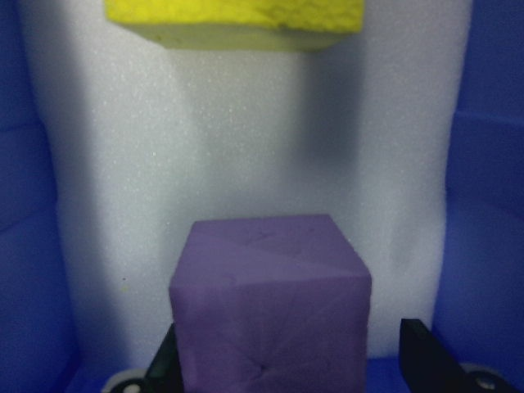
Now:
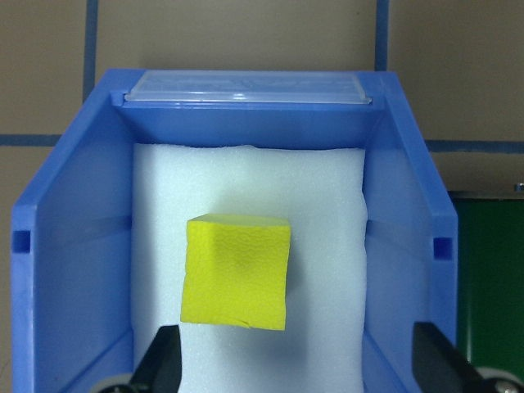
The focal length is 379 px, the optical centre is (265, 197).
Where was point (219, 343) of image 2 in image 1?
[206, 150]
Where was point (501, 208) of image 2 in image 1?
out of view
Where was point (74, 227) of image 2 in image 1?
out of view
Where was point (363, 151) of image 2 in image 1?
out of view
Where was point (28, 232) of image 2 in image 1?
out of view
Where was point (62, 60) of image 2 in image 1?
out of view
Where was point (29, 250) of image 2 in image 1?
out of view
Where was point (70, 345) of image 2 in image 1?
out of view
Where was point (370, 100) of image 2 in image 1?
out of view
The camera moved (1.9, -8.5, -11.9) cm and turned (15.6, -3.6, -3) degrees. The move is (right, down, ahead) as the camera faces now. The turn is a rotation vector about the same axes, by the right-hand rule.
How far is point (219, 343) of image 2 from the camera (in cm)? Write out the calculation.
Same point in image 1: (206, 150)
Lens distortion: small
Without the rotation = (206, 150) rotated by (-15.6, 3.6, 3) degrees = (230, 251)
Parallax in y = 251 - 343 = -92 px
Pixels from centre = 251 - 197 = 54 px
Depth = (focal length * move down - pixels from centre * move ahead) / parallax = (379 * (-8.5) - 54 * (-11.9)) / (-92) = (-3221.5 - (-642.6)) / (-92) = -2578.9 / (-92) = 28.0 cm
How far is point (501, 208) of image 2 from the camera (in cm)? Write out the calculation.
Same point in image 1: out of view, so can't triangulate
Estimated depth ≈ 23.2 cm
